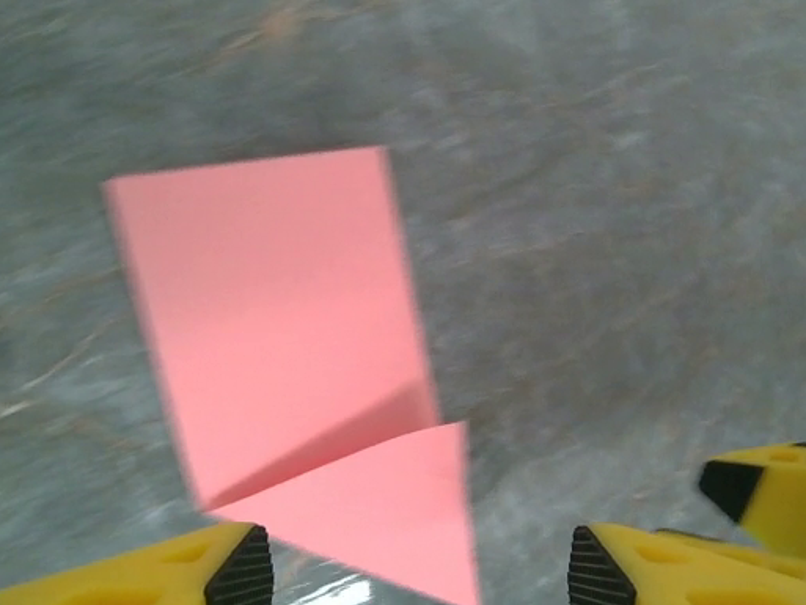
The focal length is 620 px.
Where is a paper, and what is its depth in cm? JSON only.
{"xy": [267, 266], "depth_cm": 20.6}
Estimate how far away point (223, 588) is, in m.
0.075
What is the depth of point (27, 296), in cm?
16.4
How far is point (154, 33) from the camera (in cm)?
18.7
